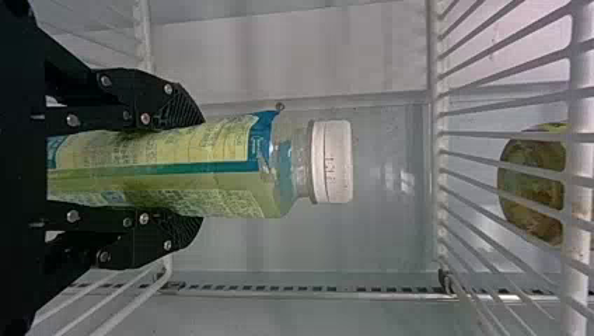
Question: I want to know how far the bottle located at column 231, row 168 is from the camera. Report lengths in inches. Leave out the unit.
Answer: 5.4

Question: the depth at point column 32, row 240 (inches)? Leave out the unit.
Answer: 3.1

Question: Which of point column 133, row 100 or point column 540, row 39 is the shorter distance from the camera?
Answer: point column 133, row 100

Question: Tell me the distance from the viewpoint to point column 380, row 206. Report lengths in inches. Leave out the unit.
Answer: 12.2

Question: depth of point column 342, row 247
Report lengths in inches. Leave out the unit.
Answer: 12.5

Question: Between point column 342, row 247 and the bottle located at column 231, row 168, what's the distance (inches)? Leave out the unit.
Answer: 8.3

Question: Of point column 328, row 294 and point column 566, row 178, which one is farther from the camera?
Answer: point column 328, row 294

